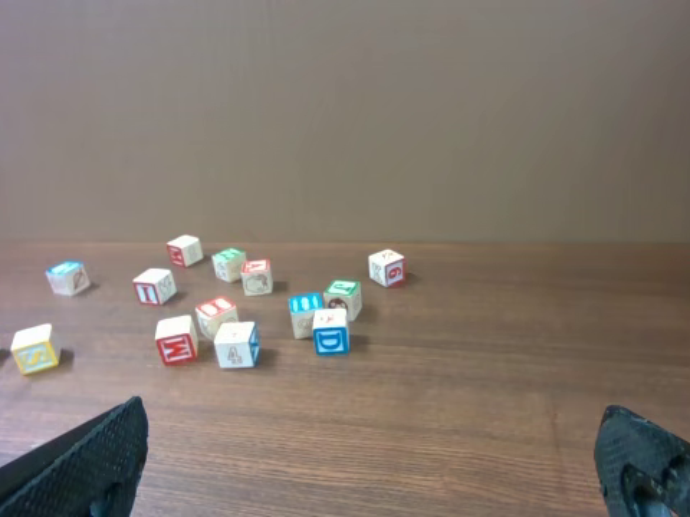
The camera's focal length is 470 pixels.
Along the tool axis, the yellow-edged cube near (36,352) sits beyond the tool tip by 27.2 cm.
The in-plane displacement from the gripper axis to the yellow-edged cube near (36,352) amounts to 30.7 cm to the left and 18.2 cm down.
